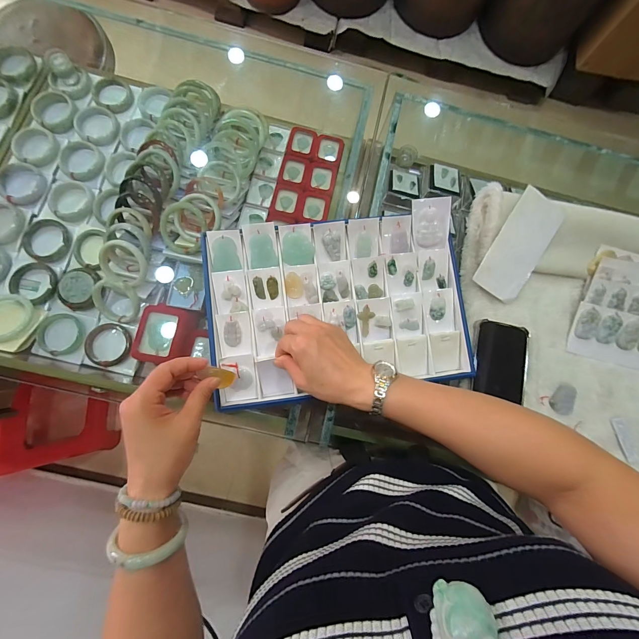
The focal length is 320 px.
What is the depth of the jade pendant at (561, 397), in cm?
46.2
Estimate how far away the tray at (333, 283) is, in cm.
43.3
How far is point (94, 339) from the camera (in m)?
0.49
